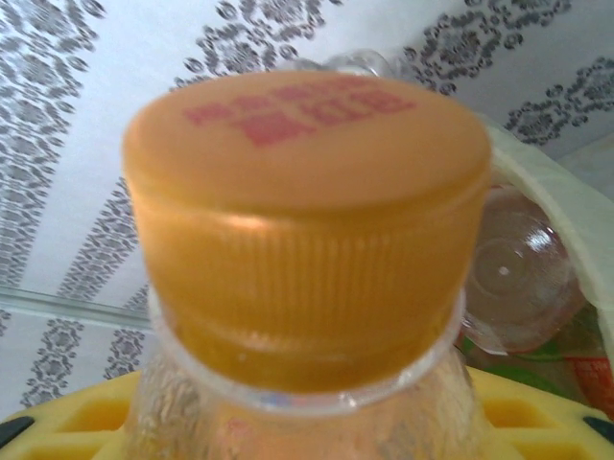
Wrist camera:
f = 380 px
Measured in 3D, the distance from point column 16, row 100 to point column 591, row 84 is 52.6 cm.
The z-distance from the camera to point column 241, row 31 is 29.3 cm.
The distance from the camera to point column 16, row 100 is 35.2 cm.
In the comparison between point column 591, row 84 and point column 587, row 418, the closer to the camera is point column 587, row 418.
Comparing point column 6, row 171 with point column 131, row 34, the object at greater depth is point column 6, row 171.
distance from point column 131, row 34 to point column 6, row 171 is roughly 27.8 cm
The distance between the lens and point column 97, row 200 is 49.8 cm.
